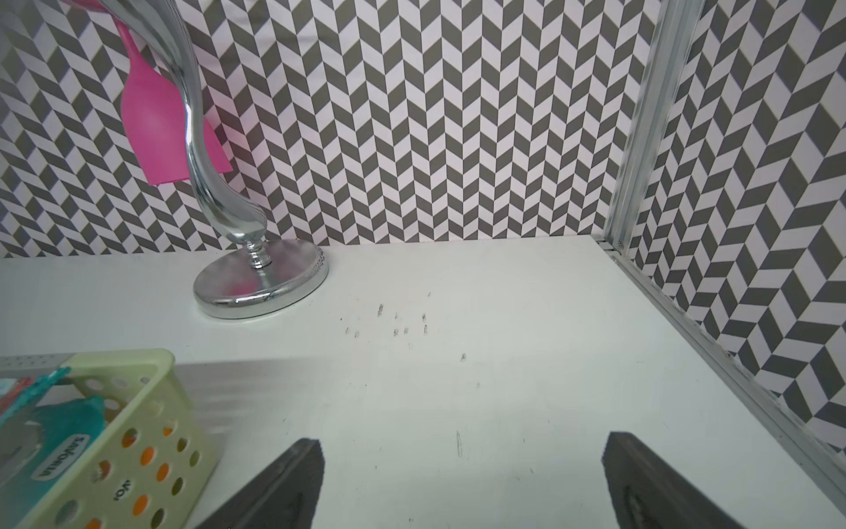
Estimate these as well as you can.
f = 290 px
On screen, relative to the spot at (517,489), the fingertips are higher.
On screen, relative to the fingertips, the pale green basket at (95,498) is lower.
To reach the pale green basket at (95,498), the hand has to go left.
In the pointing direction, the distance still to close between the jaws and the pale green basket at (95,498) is 1.2 cm.
